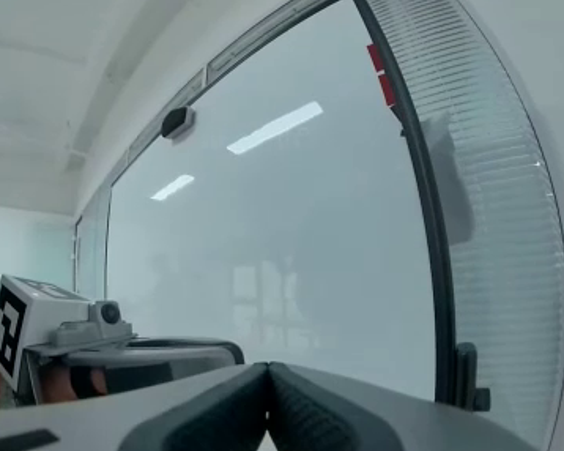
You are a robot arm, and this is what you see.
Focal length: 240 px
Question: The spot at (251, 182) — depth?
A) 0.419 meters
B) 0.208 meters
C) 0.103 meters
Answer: A

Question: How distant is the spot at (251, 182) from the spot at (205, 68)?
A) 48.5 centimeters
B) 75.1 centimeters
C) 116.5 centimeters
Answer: C

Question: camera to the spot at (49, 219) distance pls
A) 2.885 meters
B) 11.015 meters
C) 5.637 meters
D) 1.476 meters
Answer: A

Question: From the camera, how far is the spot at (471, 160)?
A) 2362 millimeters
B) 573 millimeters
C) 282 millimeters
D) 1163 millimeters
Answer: C

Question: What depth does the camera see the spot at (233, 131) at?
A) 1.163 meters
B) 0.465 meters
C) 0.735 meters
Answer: B

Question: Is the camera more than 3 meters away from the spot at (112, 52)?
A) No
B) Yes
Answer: A

